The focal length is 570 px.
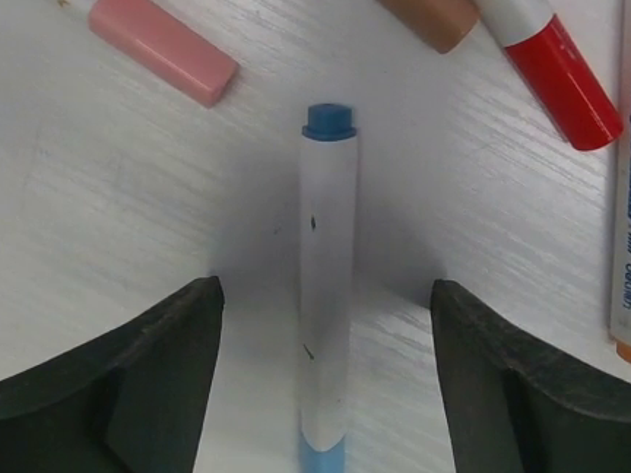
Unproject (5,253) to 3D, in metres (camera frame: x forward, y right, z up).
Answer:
(0.153, -0.081, -0.004)

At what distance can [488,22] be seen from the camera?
0.120 meters

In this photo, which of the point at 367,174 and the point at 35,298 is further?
the point at 35,298

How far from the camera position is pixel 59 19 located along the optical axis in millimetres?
130

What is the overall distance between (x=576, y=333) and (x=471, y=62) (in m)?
0.076

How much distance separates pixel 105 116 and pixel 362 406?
102 mm

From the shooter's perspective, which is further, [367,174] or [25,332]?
[25,332]

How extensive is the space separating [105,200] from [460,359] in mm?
94

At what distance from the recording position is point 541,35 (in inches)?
4.53

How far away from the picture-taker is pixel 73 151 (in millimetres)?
141

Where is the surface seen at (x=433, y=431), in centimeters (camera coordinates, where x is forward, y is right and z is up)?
(16.3, 3.4, -5.6)

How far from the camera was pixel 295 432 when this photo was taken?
0.167 metres

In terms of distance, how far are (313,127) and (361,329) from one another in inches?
2.18

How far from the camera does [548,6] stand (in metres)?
0.115

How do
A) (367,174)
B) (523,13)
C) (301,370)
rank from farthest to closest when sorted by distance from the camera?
(301,370) > (367,174) > (523,13)

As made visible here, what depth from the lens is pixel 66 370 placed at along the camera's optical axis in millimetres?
89

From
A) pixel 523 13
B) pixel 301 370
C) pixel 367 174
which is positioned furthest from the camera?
pixel 301 370

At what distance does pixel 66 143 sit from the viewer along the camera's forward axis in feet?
0.460

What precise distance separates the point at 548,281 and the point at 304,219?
6.4 centimetres

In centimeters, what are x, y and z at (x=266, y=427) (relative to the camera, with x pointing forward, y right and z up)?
(16.7, -1.4, -5.5)

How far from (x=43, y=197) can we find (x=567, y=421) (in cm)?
13.2

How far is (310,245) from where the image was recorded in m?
0.144
